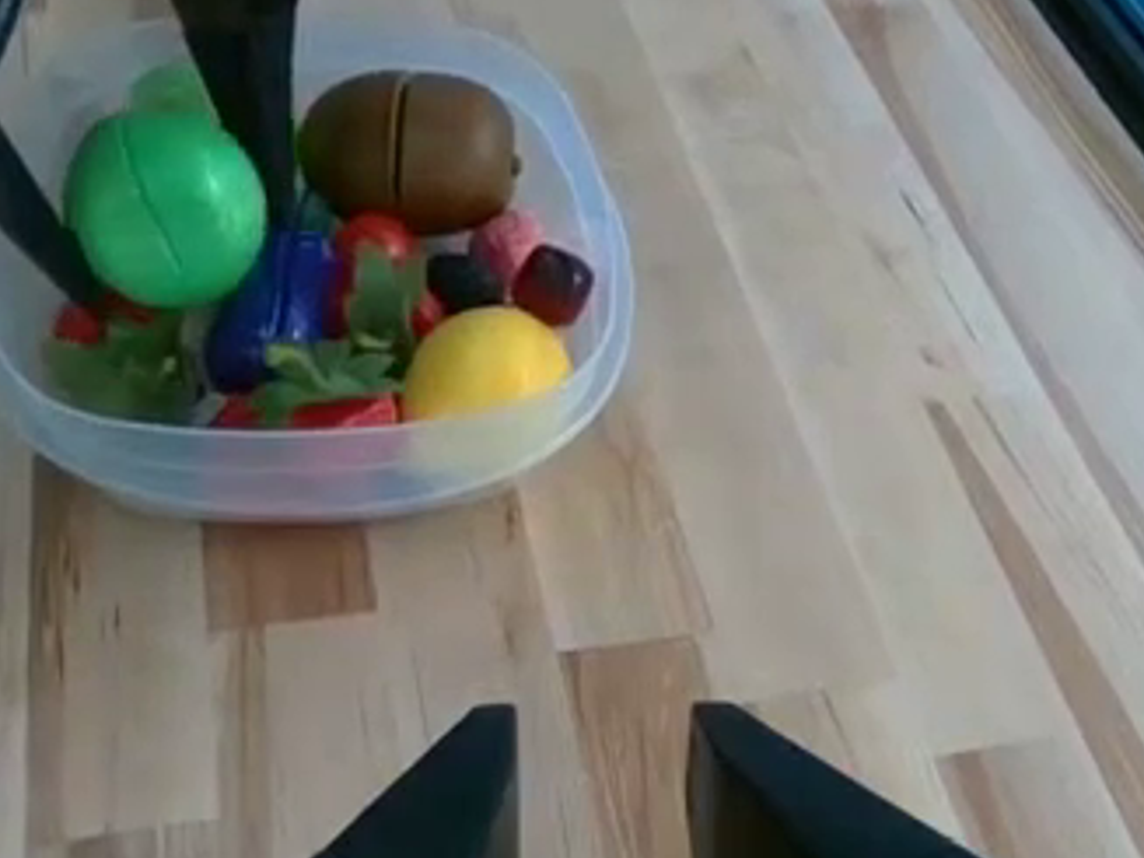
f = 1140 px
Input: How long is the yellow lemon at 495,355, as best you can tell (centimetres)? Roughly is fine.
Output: It measures roughly 4 centimeters.
